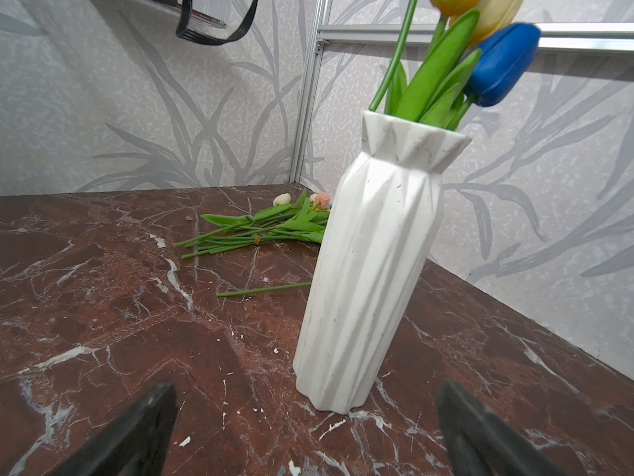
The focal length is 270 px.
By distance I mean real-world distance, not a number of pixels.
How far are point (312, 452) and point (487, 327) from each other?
342 mm

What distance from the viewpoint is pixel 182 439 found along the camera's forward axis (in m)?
0.206

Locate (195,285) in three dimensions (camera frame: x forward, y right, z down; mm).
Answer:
(357, -167, 61)

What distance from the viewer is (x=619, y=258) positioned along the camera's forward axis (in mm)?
428

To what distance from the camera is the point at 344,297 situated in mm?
201

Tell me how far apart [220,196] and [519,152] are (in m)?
0.610

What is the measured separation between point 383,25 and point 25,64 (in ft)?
2.280

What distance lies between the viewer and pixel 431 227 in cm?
18.0

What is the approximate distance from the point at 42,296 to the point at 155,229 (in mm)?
185

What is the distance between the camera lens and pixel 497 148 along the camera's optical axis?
0.519 meters

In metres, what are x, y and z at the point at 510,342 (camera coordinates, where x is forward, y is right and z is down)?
(0.410, 0.284, 0.145)

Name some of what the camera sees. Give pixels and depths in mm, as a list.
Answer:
- blue tulip [505, 62]: 160 mm
- white ribbed vase [377, 264]: 185 mm

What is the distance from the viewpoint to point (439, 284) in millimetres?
510

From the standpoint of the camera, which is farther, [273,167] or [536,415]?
[273,167]

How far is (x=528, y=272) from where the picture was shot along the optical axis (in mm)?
509

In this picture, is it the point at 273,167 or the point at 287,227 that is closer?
the point at 287,227

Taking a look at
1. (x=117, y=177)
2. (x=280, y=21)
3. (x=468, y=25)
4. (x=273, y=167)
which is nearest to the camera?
(x=468, y=25)

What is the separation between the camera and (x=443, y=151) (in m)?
0.162
